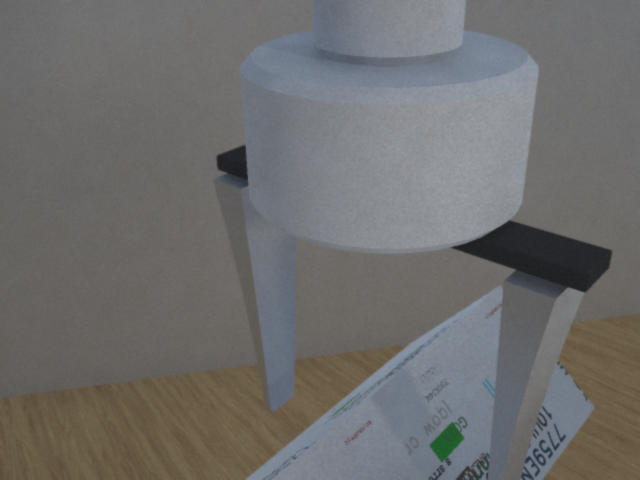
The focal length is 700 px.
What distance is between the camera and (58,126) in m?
2.400

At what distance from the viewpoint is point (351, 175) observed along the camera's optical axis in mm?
171

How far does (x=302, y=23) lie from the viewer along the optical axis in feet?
8.676

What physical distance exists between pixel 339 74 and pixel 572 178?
3332 mm

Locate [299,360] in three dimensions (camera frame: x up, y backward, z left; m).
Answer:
(-0.502, -2.919, 0.085)

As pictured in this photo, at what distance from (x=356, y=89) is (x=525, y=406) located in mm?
104

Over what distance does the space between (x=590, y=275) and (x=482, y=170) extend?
3.7cm

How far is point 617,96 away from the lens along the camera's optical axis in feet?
10.761

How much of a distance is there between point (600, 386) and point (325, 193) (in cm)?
283.3

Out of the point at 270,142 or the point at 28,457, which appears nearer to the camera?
the point at 270,142

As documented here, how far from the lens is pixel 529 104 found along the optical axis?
0.594 feet

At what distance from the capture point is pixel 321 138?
169mm

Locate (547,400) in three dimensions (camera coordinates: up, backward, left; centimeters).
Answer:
(-6.8, -29.7, -9.6)

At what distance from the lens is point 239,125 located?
2635 mm

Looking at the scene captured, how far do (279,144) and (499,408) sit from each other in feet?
0.324

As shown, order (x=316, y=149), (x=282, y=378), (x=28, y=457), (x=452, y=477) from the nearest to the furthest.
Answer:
(x=316, y=149)
(x=452, y=477)
(x=282, y=378)
(x=28, y=457)

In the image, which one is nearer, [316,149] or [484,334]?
[316,149]

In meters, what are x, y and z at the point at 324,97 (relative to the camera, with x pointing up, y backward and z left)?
(0.034, -0.165, -0.001)

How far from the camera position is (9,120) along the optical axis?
92.09 inches

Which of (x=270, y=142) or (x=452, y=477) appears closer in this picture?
(x=270, y=142)

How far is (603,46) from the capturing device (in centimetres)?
319.0

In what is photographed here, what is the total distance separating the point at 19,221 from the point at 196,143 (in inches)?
26.48

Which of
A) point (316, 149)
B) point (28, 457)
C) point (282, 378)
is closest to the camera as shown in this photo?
point (316, 149)
